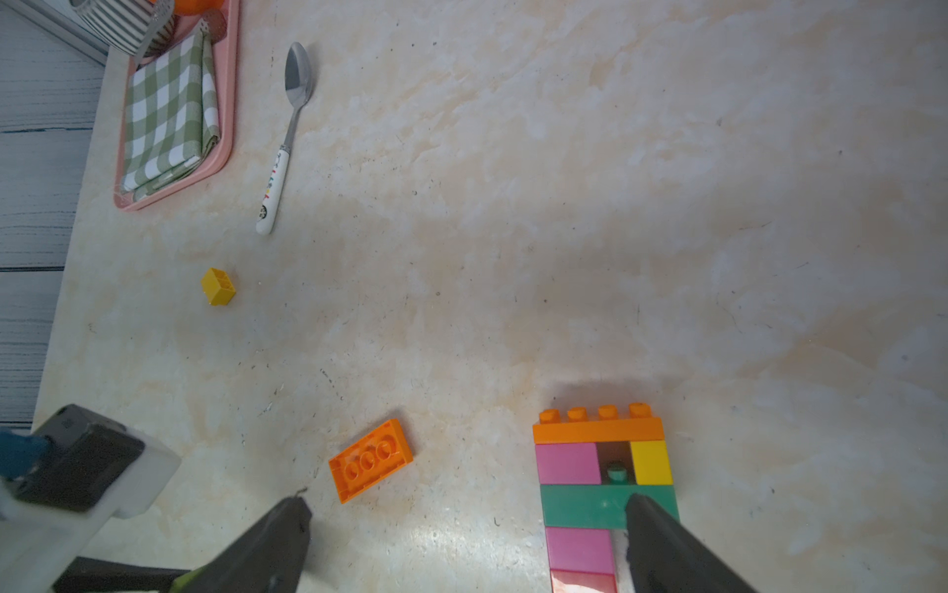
[request] Let's figure out how wide the loose orange brick at [370, 460] is. In mm, please.
[reply] 31 mm
[request] I'd like to know which is nearer the camera: the loose orange brick at [370, 460] or the yellow brick at [219, 286].
[reply] The loose orange brick
[request] What's the spatial distance between the spoon at [287, 139] and the loose orange brick at [370, 460] (mm)?
[reply] 299 mm
